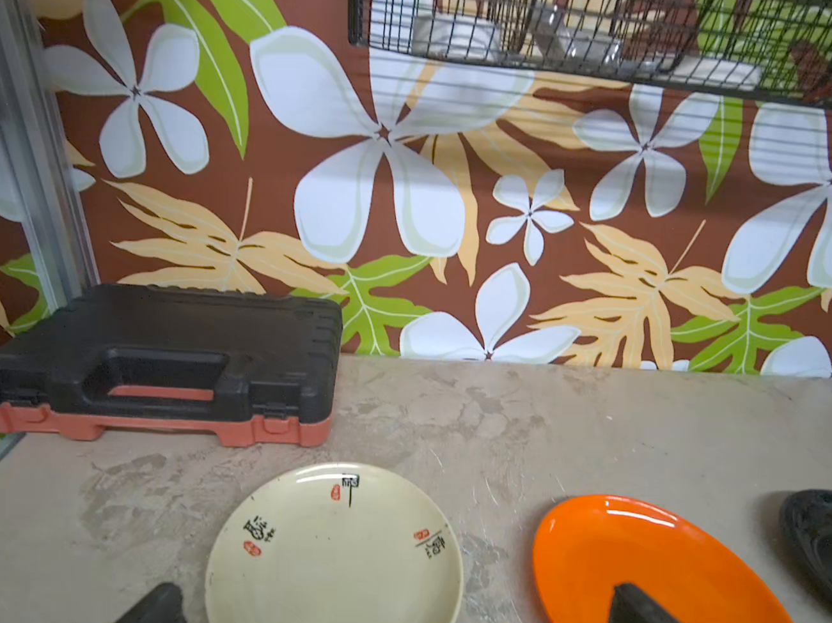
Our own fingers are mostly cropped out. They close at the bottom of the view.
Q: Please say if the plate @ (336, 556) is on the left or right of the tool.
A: left
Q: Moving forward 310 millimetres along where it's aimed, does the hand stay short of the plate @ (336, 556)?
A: nope
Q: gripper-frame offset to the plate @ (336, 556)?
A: left 38 millimetres / down 143 millimetres / forward 136 millimetres
